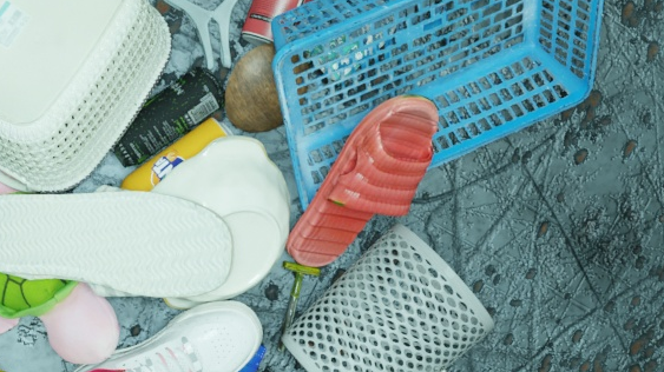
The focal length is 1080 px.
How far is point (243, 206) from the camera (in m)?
1.125
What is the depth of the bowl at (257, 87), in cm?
118.0
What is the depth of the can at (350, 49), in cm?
120.5
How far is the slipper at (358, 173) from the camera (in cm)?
115.6
